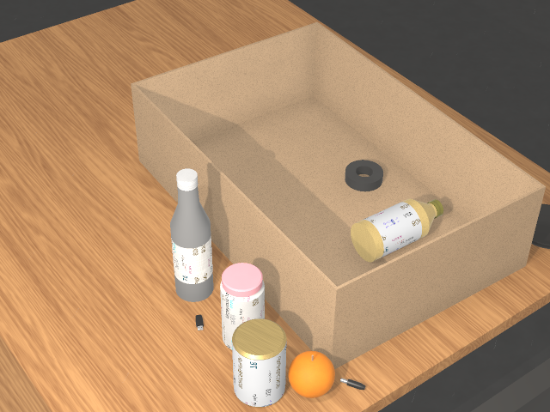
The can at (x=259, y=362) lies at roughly 124 centimeters from the camera.
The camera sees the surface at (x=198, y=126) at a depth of 177 centimeters.
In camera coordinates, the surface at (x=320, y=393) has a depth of 130 centimeters.
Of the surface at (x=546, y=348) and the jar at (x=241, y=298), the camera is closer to the jar at (x=241, y=298).
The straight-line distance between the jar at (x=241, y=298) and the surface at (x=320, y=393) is 17 centimeters.
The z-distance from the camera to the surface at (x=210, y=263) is 144 centimeters.
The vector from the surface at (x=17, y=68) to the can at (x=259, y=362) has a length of 103 centimeters.
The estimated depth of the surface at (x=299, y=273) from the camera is 133 centimeters.
